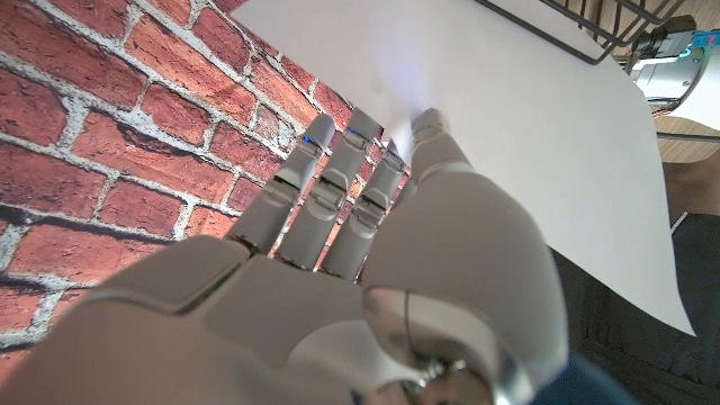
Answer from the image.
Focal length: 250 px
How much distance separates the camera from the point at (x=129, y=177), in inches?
13.6in
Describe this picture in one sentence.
A grey robotic hand reaches over a white sheet and a red brick-patterned surface, with a dark wire rack and part of another machine near the top right.
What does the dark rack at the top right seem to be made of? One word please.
Metal
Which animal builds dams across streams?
The beaver
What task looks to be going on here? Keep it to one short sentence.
The robot hand seems to be reaching over a work surface, but the exact task isn't clear.
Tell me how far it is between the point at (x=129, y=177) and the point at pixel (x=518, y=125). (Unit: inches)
18.2in
